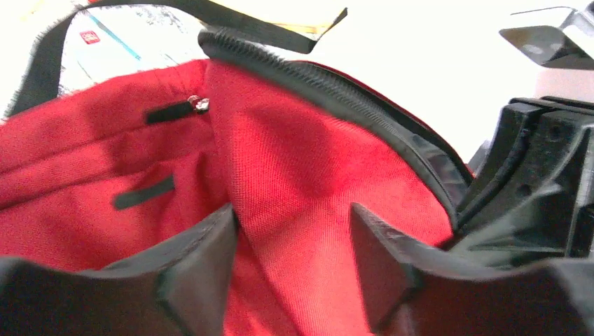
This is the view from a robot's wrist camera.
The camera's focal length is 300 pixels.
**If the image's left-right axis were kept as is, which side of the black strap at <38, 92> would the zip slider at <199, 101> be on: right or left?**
right

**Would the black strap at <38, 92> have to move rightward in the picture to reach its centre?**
yes

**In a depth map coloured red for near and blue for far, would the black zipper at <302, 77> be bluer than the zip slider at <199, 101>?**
no

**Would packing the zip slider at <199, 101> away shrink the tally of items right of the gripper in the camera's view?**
no

